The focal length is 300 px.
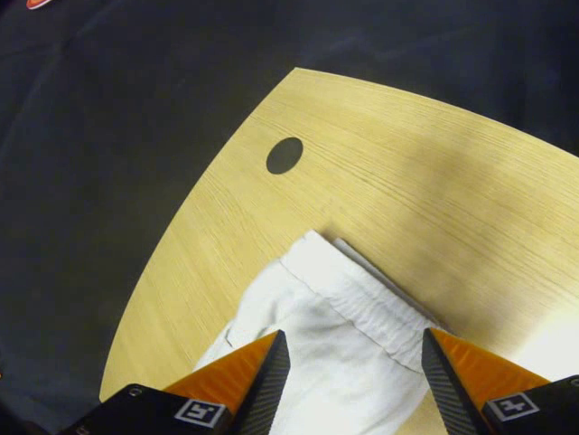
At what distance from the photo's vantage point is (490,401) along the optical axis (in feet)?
0.179

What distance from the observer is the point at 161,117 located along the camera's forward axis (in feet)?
1.097

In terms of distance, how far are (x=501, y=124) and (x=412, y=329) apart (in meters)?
0.216

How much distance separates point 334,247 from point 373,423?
168 mm

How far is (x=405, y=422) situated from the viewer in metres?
0.148

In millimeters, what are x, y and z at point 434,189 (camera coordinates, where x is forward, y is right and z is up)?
(214, 118, 26)

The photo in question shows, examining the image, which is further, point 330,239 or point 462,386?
point 330,239

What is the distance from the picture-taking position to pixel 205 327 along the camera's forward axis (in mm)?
311

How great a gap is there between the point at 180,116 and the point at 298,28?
23.3 centimetres

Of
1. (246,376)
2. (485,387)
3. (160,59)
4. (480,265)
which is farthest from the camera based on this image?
(160,59)

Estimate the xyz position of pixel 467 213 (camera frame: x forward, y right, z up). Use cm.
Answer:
(19.0, 13.4, 0.3)

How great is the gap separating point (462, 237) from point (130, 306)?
52.9 centimetres

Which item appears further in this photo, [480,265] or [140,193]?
[140,193]

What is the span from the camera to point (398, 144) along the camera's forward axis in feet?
0.827

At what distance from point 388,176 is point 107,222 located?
377 millimetres

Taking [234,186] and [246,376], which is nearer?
[246,376]

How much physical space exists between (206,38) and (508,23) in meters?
0.507

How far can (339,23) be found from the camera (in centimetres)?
35.8

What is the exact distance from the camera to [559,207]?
144 mm

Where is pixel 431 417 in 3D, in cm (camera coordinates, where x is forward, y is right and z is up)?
(13.9, 8.9, -16.2)

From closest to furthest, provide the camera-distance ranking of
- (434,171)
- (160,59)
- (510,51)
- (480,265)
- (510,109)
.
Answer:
(480,265) < (434,171) < (160,59) < (510,51) < (510,109)

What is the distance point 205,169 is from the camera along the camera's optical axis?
1.426ft

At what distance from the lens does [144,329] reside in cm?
40.0
